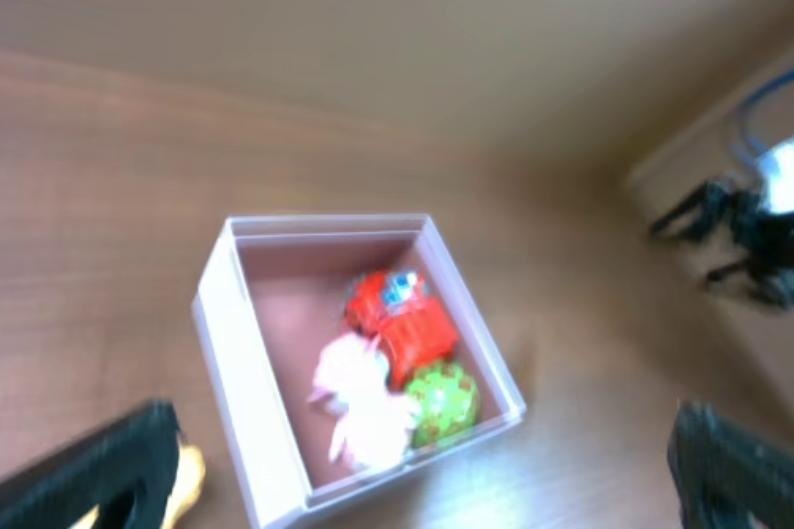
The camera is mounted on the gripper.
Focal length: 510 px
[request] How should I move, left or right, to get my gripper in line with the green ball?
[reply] right
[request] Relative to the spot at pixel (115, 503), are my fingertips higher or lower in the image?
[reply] higher
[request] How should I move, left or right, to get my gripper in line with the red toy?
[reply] left
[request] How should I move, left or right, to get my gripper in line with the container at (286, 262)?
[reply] left
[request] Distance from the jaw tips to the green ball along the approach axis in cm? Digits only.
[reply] 23.7
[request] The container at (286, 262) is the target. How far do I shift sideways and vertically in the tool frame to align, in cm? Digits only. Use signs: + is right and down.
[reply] (-11.8, 13.1)
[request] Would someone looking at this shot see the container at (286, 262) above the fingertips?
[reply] yes
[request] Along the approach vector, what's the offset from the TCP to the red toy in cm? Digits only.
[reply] 29.1
